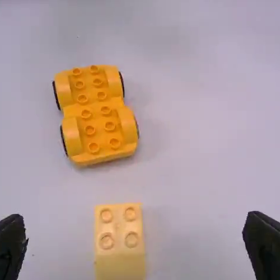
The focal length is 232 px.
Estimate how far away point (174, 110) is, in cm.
22.4
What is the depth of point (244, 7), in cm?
32.1
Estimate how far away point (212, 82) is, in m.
0.245
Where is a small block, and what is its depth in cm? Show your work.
Pixel: (120, 238)
Opposite edges: (95, 241), (144, 241)
Size in the image = 144 - 95 = 49 px
Real size: about 3.1 cm
Distance from the camera = focal length * real size / size in the image = 232 * 3.1 / 49 = 14.7 cm
